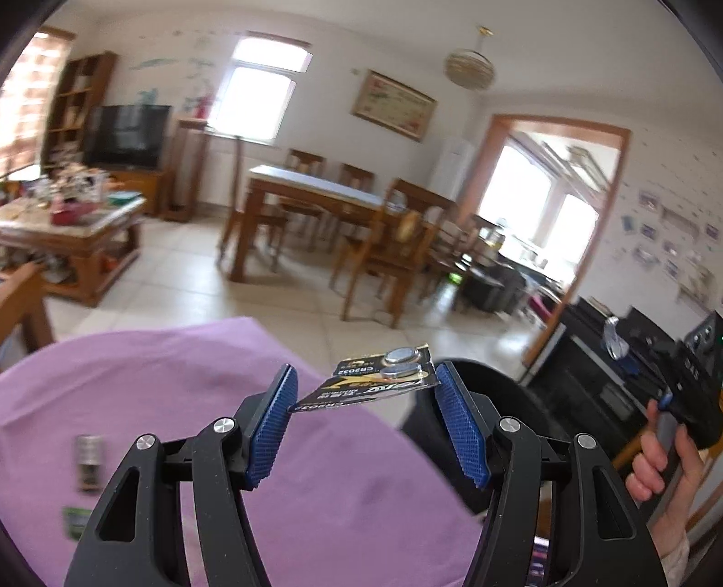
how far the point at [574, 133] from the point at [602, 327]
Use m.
Straight line: 2.43 m.
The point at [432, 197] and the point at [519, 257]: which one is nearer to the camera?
Should be the point at [432, 197].
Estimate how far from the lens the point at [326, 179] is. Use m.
Its depth is about 3.37 m.
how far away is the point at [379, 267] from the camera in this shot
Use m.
Around 1.98 m.
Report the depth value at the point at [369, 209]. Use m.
I'd say 1.95 m.
